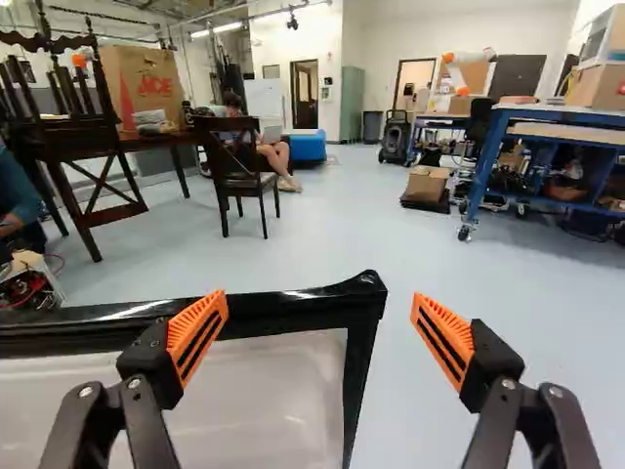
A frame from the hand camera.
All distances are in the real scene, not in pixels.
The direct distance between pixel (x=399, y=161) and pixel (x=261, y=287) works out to 167.9 in.
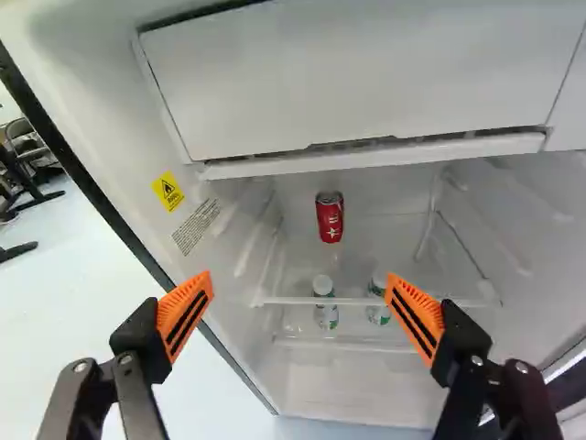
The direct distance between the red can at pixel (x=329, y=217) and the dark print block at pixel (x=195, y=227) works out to 10.1 in.
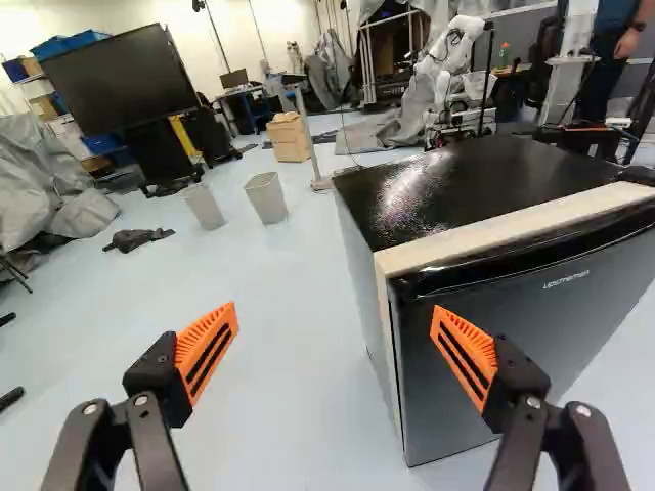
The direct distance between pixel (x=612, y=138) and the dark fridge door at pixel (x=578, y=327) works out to 48.0 in.
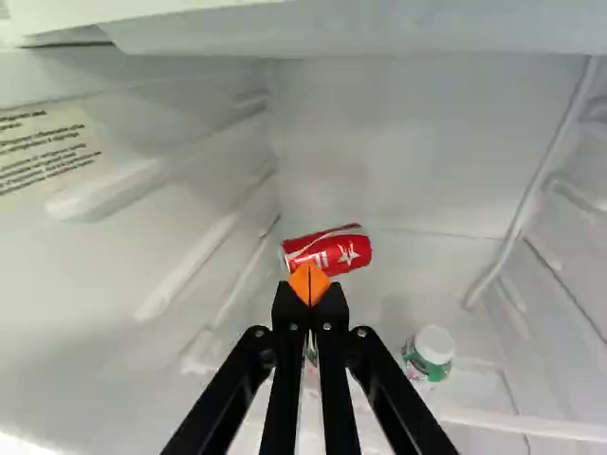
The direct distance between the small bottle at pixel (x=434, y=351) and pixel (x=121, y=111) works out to 13.3 in.
